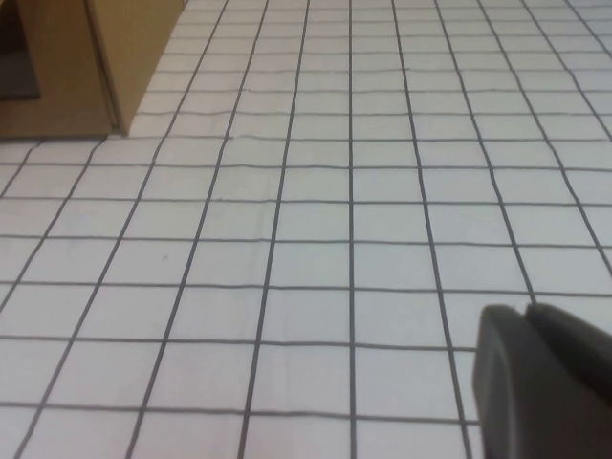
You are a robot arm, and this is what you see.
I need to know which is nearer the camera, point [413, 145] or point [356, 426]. point [356, 426]
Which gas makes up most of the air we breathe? Nitrogen
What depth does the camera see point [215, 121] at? 45.9 cm
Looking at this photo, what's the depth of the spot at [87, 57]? 40.0 cm
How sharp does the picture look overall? Slightly soft and grainy
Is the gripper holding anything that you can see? Nothing that can be seen
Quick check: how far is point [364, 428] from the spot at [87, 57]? 30.8 cm
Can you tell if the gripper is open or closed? It's hard to tell, because only a dark, blurry part at the lower right edge is in view.
